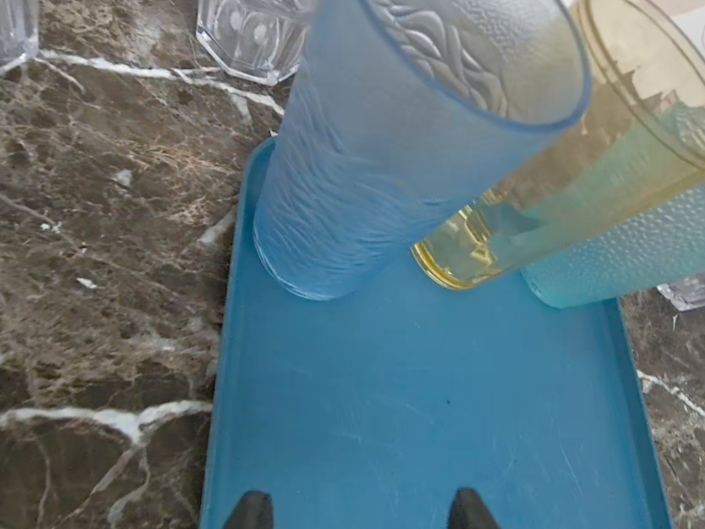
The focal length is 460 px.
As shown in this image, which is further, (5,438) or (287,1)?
(287,1)

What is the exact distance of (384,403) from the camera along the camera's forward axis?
227 mm

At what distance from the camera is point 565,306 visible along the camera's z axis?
0.300m

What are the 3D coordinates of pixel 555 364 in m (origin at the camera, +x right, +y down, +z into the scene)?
(0.126, 0.058, 0.288)

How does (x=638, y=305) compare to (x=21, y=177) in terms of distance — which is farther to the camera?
(x=638, y=305)

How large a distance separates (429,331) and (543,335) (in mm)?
89

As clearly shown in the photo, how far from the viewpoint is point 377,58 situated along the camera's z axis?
0.118 metres

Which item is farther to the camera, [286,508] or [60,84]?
[60,84]

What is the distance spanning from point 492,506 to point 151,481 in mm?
160

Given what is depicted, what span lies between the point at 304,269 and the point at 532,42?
0.401ft

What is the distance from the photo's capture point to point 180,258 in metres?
0.214

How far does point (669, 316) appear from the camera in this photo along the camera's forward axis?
37.5cm

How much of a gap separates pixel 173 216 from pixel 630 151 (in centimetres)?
19.0

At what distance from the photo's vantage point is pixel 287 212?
7.47 inches

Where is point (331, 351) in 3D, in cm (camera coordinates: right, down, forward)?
(-1.0, 3.9, 22.4)

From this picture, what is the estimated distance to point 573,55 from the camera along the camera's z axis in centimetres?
14.2

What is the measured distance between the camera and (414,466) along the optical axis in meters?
0.222
